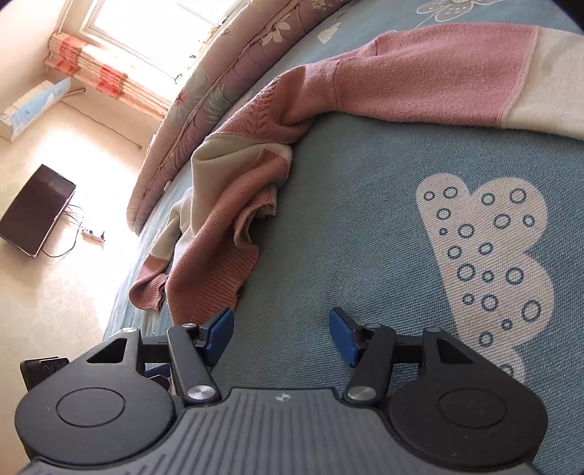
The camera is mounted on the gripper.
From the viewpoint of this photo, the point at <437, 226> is 0.131 metres away.
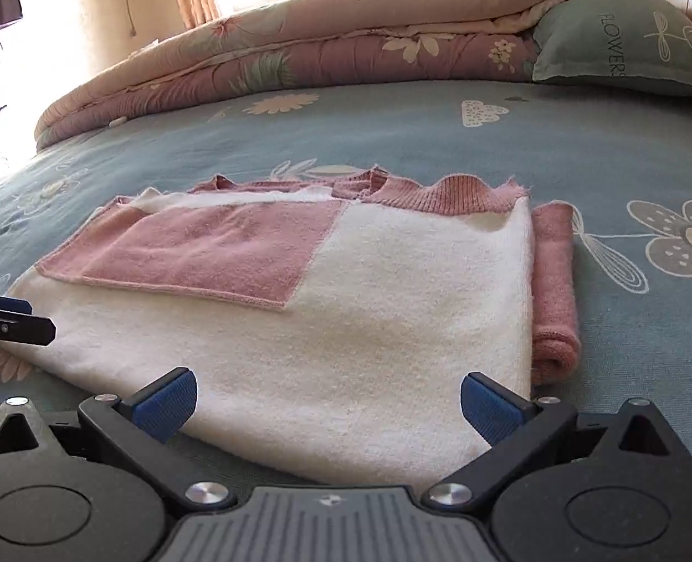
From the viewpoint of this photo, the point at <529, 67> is 0.686 metres away.
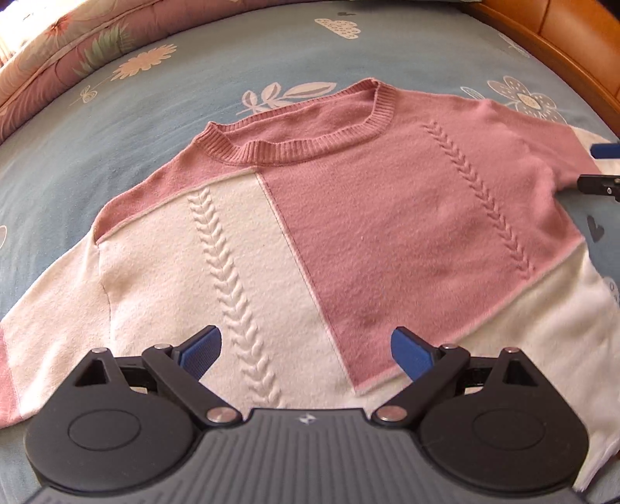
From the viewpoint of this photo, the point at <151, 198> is 0.243 metres away.
